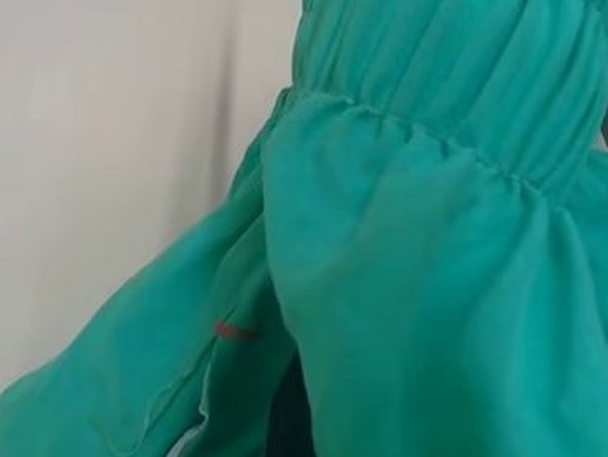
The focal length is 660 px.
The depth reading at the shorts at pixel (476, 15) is 8 centimetres.
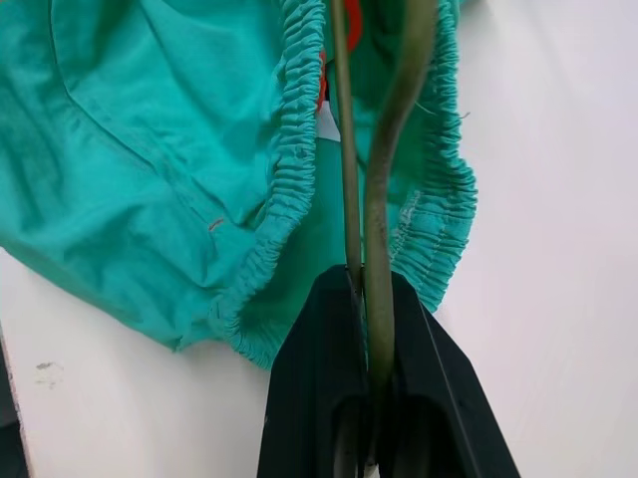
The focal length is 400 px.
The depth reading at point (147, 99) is 15 centimetres.
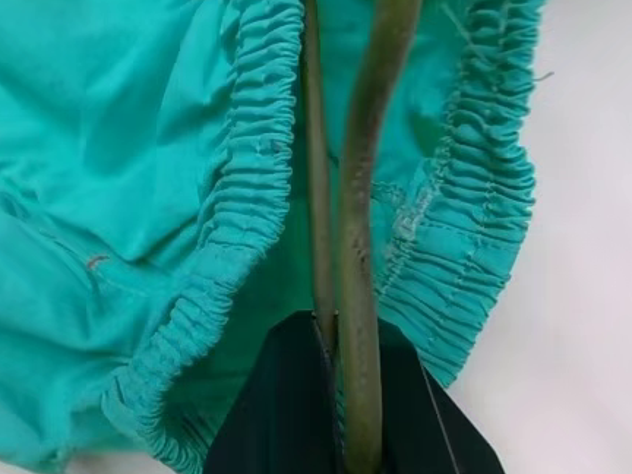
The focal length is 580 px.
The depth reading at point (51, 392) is 10 centimetres.
